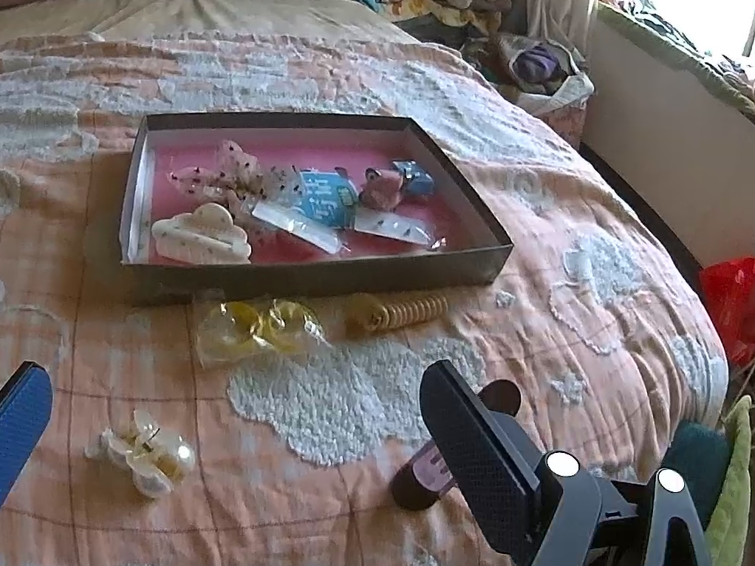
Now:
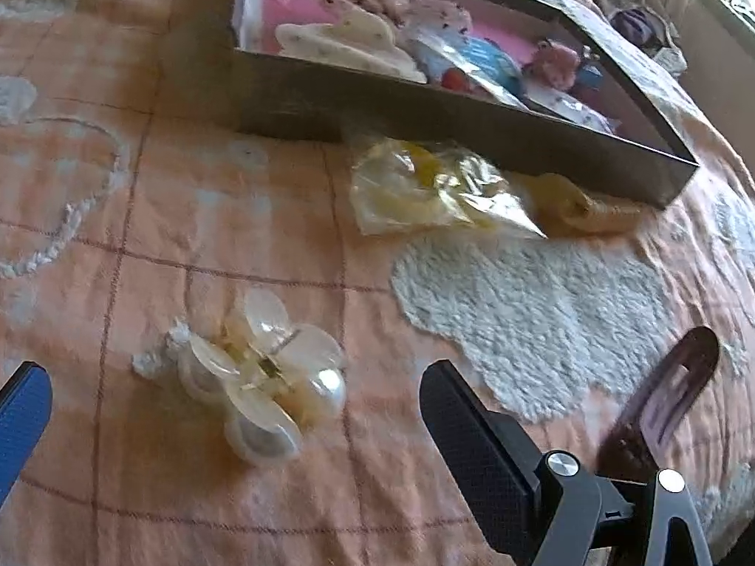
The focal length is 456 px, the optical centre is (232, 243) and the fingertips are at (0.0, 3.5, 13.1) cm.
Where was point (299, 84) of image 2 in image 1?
[162, 279]
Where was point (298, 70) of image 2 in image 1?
[160, 271]
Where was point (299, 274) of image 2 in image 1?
[170, 395]
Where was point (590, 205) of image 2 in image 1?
[387, 312]
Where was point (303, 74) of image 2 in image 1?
[164, 272]
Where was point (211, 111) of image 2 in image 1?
[116, 292]
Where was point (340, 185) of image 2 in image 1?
[193, 337]
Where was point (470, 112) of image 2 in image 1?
[277, 274]
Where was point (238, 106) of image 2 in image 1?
[131, 292]
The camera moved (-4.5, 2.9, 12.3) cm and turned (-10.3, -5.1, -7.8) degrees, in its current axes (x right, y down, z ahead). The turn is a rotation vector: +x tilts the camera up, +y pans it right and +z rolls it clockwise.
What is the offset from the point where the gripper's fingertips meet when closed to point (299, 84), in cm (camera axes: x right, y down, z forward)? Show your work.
Same point in image 1: (162, 279)
Lens distortion: too large to triangulate
Depth by eye ≈ 17.3 cm
Right of the camera ≈ 2.7 cm
Down from the camera ≈ -6.3 cm
Offset = (right, down, depth) - fingertips = (2.7, -6.3, 17.3) - (0.0, 3.5, 13.1) = (2.7, -9.8, 4.2) cm
Is that point where the fingertips would close? no
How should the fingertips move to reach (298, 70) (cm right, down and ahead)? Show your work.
Same point in image 1: (160, 271)
Lens distortion: too large to triangulate
Depth by eye ≈ 16.7 cm
Right of the camera ≈ 2.6 cm
Down from the camera ≈ -6.7 cm
Offset = (right, down, depth) - fingertips = (2.6, -6.7, 16.7) - (0.0, 3.5, 13.1) = (2.6, -10.2, 3.6) cm
Is that point where the fingertips would close? no
